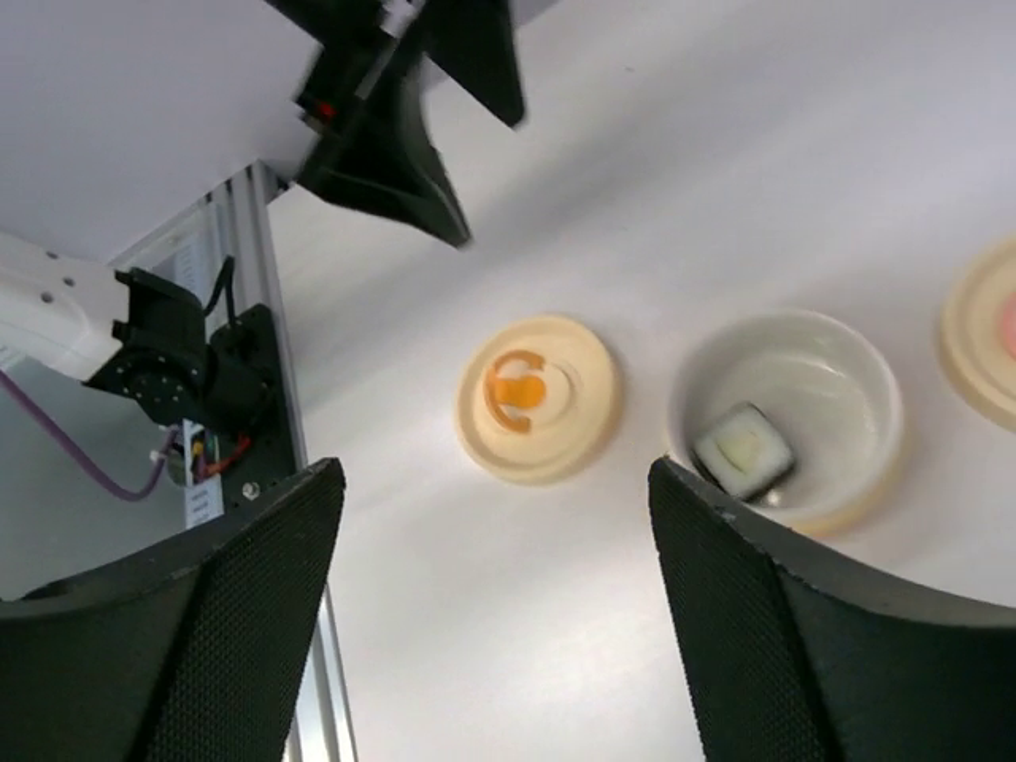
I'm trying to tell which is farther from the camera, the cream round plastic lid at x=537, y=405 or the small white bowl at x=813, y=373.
The cream round plastic lid
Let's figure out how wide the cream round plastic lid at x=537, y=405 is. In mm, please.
112 mm
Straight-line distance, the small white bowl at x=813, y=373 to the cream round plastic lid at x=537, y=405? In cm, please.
17 cm
